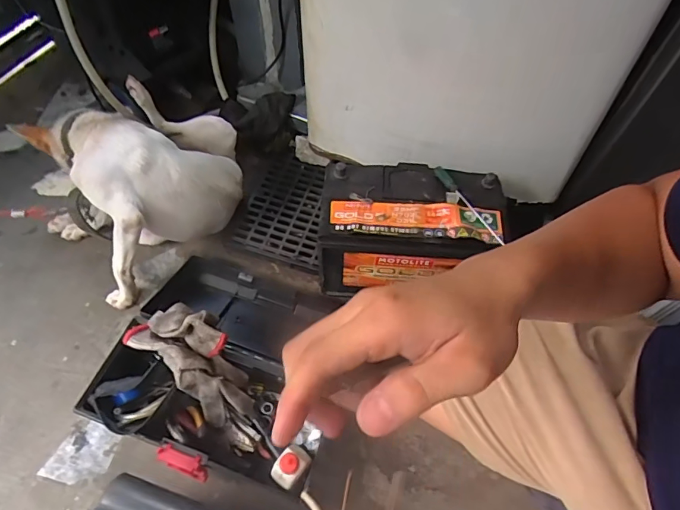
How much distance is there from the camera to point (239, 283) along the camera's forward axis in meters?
0.88

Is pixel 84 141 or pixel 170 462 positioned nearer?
pixel 170 462

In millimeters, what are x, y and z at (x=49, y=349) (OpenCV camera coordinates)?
(-533, 174, 822)

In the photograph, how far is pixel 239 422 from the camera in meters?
0.70

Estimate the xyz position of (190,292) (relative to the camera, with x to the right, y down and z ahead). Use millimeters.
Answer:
(-295, 73, 887)

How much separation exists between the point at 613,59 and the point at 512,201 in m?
0.28

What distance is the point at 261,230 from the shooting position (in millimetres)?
944

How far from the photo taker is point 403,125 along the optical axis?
797 millimetres

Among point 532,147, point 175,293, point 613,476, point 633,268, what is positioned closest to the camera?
point 633,268

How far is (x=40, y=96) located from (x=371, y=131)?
99.6cm

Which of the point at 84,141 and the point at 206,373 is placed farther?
the point at 84,141

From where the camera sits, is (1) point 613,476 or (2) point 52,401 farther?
(2) point 52,401

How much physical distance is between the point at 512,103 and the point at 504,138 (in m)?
0.08

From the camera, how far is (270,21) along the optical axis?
102.2 centimetres

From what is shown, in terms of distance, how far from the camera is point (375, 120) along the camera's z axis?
0.80m

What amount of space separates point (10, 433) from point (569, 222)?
0.88 metres

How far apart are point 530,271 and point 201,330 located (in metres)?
0.51

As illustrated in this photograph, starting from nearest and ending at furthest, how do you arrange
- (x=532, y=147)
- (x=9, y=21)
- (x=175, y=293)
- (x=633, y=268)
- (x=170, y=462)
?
(x=633, y=268) → (x=170, y=462) → (x=532, y=147) → (x=175, y=293) → (x=9, y=21)

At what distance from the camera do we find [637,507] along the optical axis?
1.322 ft

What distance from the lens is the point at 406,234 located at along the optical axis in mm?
695

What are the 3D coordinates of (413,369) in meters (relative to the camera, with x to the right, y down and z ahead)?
(0.036, 0.057, 0.223)

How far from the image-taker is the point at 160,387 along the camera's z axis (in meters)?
0.71

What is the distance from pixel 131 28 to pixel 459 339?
1.03m
